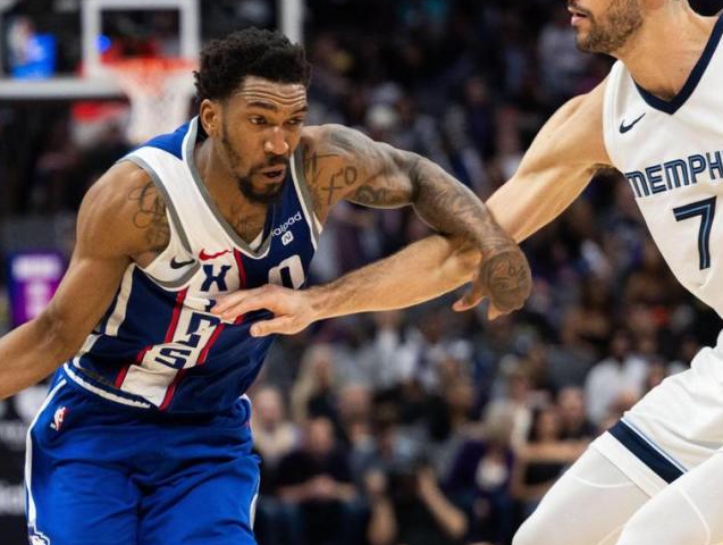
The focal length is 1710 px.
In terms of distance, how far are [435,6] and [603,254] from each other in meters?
4.66

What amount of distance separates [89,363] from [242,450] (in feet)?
1.81

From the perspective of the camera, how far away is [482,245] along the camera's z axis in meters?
5.37

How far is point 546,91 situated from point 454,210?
42.7 ft

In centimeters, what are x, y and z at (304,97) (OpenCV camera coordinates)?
(-17, -51, 498)

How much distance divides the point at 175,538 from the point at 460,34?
14277mm

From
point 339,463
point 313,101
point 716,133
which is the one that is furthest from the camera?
point 313,101

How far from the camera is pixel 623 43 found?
16.6 ft

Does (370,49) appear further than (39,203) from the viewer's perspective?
Yes

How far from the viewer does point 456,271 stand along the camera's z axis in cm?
545

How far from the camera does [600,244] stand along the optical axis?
1596 centimetres

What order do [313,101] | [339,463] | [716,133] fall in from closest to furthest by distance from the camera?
[716,133] < [339,463] < [313,101]

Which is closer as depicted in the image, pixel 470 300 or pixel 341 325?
pixel 470 300

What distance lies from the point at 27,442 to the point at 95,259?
0.79 meters

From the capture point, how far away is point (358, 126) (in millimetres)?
16690

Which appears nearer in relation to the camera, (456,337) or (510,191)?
(510,191)

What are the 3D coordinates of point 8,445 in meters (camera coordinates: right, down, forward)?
(-2.51, 1.23, 12.10)

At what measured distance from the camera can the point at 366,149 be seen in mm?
5400

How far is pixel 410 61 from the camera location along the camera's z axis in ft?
60.1

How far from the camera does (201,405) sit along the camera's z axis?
528cm

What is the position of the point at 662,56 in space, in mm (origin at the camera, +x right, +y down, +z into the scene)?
(888, -639, 5070)

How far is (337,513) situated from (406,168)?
7877 mm

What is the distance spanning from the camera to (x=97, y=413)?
5.26 m
